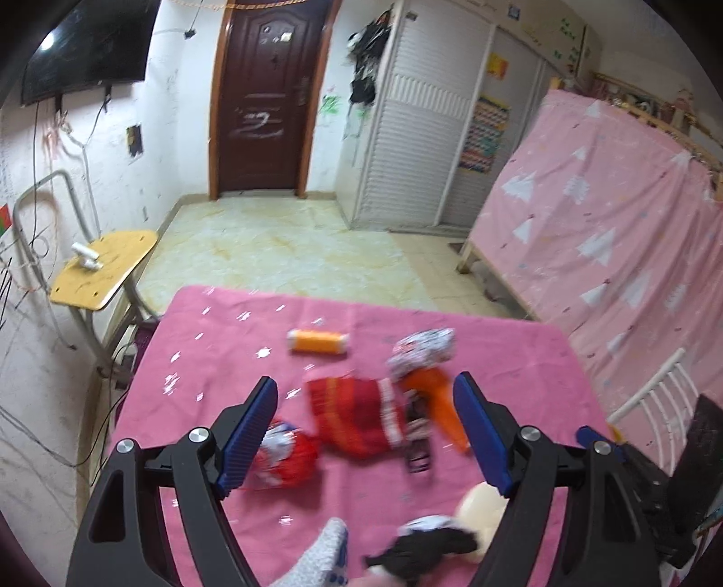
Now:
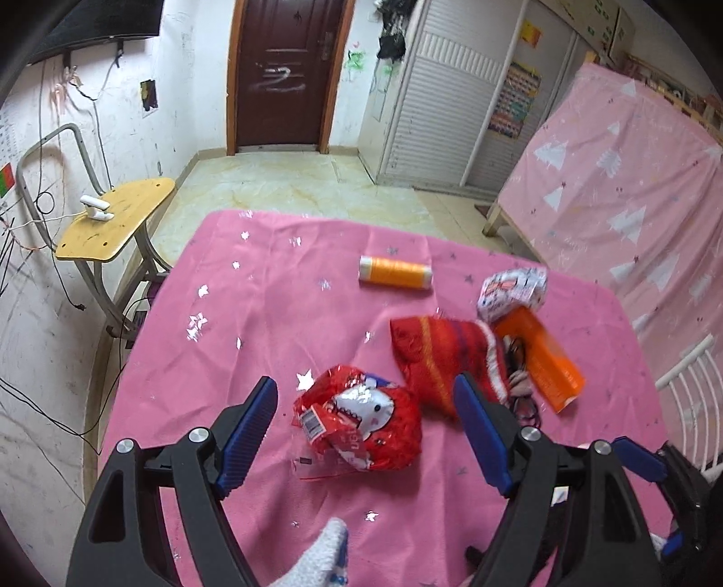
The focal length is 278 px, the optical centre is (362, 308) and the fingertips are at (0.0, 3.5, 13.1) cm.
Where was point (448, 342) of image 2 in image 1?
[348, 398]
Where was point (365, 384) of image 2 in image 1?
[277, 428]
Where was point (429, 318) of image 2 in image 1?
[339, 378]
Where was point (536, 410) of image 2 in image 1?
[429, 452]
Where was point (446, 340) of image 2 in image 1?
[347, 397]
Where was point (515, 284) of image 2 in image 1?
[413, 347]
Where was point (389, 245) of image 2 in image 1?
[319, 316]
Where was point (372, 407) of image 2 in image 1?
[276, 444]
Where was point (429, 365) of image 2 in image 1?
[329, 416]
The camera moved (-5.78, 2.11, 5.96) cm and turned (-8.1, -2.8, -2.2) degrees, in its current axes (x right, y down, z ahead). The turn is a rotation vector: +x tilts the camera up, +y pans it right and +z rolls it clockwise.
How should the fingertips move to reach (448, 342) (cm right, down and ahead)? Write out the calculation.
Same point in image 1: (348, 398)
Lens distortion: small
With the camera's turn undone = (348, 398) rotated by (8.1, 2.8, 2.2) degrees = (359, 356)
Parallax in x = 359 − 448 = -89 px
Pixels from centre = 359 − 362 = -3 px
Depth = (focal length × move right − pixels from centre × move ahead) / parallax = (278 × (-5.78) − (-3) × 5.96) / (-89) = (-1606.84 − (-17.88)) / (-89) = -1588.96 / (-89) = 17.9 cm
Right of the camera ≈ 5.7 cm
Down from the camera ≈ 2.3 cm
From the fingertips = (right, down, depth) − fingertips = (5.7, 2.3, 17.9) − (0.0, 3.5, 13.1) = (5.7, -1.2, 4.8) cm
Between the fingers? no
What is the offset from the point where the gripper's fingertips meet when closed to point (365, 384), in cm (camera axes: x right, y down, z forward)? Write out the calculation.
Same point in image 1: (277, 428)
Lens distortion: too large to triangulate
Estimated depth ≈ 13.6 cm
Right of the camera = (x − centre x) × depth / focal length = (365 − 362) × 13.6 / 278 = 0.1 cm
Down from the camera = (y − centre y) × depth / focal length = (384 − 308) × 13.6 / 278 = 3.7 cm
From the fingertips = (right, down, depth) − fingertips = (0.1, 3.7, 13.6) − (0.0, 3.5, 13.1) = (0.1, 0.2, 0.5) cm
Between the fingers? yes
